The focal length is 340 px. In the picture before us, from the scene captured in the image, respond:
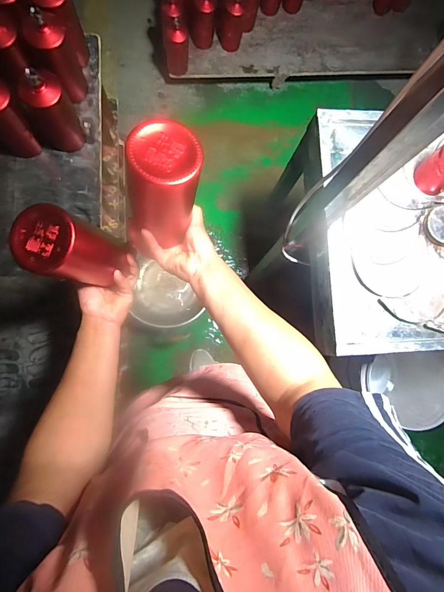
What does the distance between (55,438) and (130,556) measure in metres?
0.22

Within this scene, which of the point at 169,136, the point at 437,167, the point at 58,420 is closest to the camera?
the point at 169,136

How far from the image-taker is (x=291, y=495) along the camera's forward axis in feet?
0.78

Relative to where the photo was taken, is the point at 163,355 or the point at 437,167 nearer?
the point at 437,167

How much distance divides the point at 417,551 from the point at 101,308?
1.525 feet

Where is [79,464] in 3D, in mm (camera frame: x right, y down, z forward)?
(-159, 189, 384)

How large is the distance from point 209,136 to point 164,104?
24.6 cm

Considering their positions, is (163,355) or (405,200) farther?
(163,355)

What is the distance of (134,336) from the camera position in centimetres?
125.6

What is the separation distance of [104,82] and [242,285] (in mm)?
1399

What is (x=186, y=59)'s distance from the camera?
1.33 m

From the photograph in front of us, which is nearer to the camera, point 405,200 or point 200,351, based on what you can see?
point 405,200

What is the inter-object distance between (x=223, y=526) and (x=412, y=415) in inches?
45.68

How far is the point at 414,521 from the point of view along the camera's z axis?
0.661ft

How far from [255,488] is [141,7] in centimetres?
189.6

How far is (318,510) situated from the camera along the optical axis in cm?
21.7

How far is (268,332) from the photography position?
16.82 inches

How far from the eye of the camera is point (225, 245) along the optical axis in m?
1.42

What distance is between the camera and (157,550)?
9.35 inches

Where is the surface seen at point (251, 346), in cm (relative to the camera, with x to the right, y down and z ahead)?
(3.7, 6.4, 42.9)

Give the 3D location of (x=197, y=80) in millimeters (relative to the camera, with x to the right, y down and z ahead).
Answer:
(-101, -909, 1445)

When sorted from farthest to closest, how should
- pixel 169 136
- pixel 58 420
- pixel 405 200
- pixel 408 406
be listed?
pixel 408 406 > pixel 405 200 > pixel 58 420 > pixel 169 136

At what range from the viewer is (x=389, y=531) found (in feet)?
0.63
